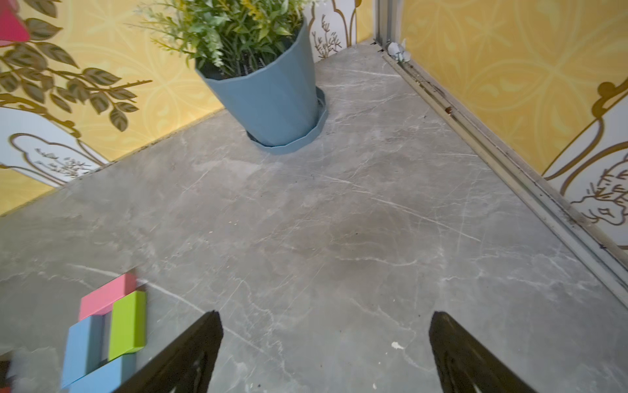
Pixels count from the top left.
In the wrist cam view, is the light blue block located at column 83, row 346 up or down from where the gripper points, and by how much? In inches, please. 6.5 inches down.
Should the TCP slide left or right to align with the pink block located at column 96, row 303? Left.
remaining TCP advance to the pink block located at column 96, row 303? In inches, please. 4.8 inches.
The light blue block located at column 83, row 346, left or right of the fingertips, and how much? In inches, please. 10.6 inches left.
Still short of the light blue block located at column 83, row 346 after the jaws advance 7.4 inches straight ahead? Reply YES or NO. NO.
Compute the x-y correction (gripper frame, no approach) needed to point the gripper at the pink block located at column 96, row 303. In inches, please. 10.8 inches left and 5.5 inches down.
